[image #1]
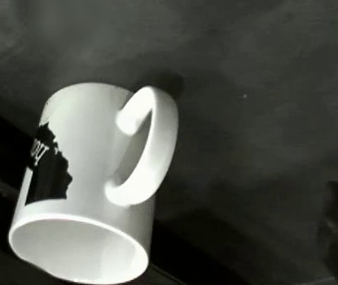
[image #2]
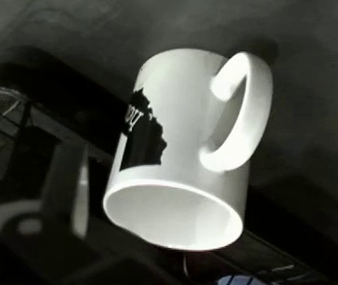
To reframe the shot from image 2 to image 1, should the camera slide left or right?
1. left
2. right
2. right
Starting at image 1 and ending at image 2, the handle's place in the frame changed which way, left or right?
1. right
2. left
1. right
